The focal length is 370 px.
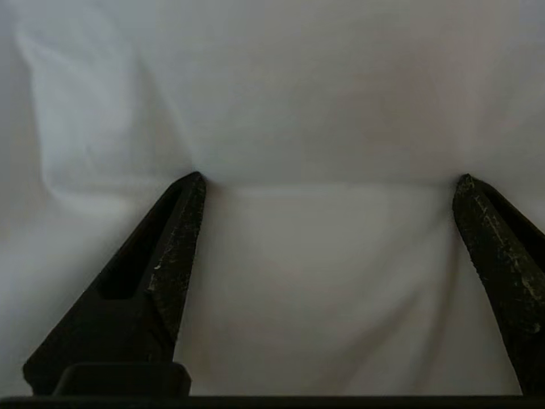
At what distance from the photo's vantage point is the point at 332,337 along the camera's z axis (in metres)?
0.15

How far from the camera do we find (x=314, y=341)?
15.4cm

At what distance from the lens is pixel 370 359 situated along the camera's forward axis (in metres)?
0.15

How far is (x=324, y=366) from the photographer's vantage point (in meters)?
0.16

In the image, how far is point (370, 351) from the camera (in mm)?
153
